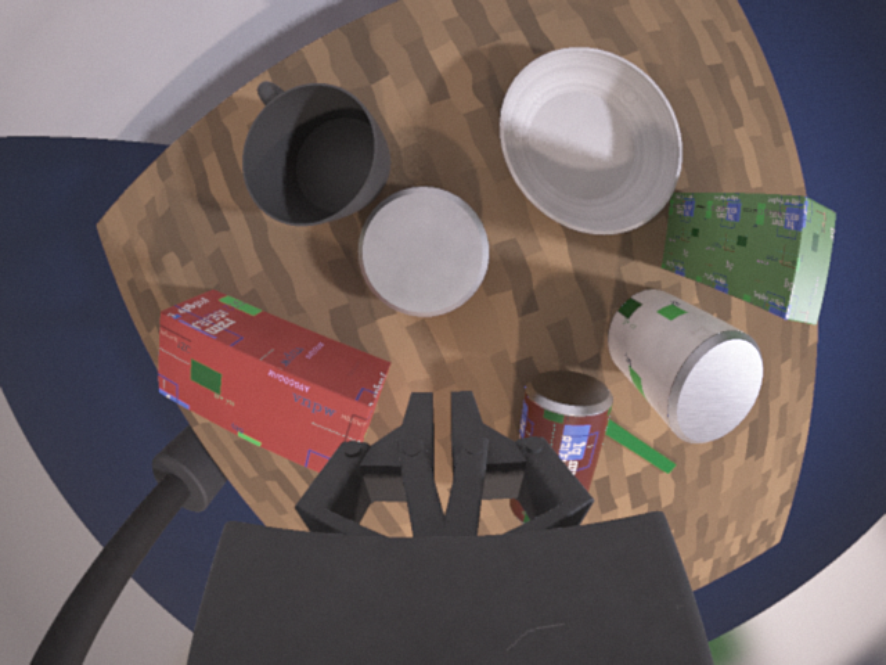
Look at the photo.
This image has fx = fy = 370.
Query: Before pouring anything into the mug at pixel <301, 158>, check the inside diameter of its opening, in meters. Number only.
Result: 0.082
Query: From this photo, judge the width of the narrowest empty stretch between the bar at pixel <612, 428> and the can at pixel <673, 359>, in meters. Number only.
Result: 0.045
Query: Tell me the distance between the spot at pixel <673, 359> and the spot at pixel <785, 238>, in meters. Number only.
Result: 0.092
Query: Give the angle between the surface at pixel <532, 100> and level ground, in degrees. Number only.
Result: 45
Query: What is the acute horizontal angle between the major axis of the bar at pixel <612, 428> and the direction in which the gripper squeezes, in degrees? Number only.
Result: 34
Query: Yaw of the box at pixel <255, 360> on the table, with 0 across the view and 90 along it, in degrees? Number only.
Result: 21
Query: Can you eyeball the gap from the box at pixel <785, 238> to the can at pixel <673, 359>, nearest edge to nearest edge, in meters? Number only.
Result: 0.017
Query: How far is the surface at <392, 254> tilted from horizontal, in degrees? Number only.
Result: 0
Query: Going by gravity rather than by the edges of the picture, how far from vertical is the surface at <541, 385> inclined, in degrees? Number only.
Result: 0
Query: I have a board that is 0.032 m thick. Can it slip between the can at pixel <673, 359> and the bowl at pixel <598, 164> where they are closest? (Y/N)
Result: Y
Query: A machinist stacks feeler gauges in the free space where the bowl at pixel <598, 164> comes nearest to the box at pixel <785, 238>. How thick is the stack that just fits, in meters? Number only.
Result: 0.017
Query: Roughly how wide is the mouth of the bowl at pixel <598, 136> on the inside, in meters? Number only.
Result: 0.124
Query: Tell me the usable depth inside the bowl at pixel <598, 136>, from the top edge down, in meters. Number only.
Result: 0.031
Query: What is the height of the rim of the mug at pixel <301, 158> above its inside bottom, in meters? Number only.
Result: 0.065
